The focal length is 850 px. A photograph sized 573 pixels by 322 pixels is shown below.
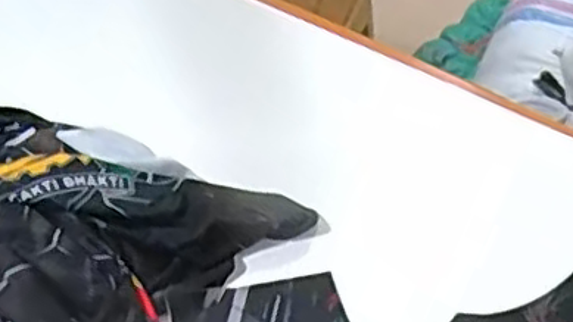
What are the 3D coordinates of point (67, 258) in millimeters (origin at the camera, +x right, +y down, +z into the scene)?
(-196, 87, 749)

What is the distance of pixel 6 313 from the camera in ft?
2.42

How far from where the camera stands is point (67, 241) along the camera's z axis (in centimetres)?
75.8

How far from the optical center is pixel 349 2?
5.252ft

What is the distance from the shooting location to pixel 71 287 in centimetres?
73.3

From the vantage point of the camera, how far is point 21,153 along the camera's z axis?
82.8 centimetres

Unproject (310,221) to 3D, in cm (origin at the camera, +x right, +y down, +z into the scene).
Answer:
(2.2, 5.8, 81.3)

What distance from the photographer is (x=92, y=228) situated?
2.525 feet

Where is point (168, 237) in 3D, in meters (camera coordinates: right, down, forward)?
(-0.110, 0.071, 0.786)

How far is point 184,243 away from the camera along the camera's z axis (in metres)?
0.79

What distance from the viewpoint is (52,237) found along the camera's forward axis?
0.76m

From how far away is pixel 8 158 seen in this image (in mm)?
820
